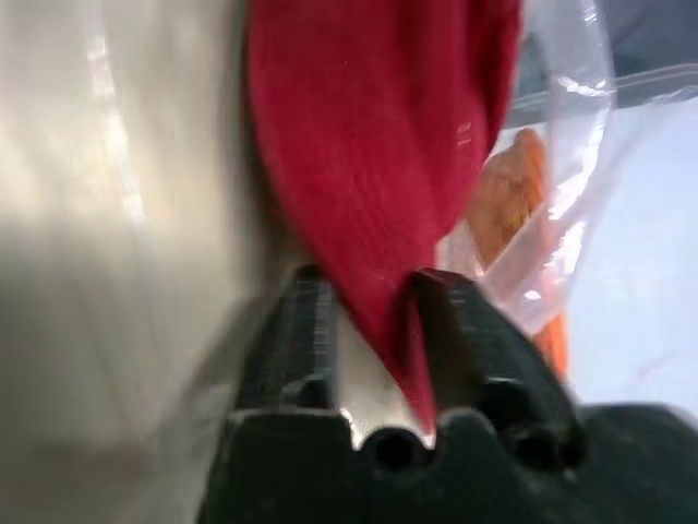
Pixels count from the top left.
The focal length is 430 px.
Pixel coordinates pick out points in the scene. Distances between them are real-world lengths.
measured distance the point at 471,98 to the point at 183,45:
4 in.
the point at 191,240 distance from viewpoint:
3 in.
greater camera distance (the point at 288,70, the point at 73,233):
The point at 288,70.
sensor-to-point at 183,45 distance:
3 in.
Euclidean the point at 73,233–the point at 539,416:
3 in.
the point at 471,98 depth estimate:
6 in.
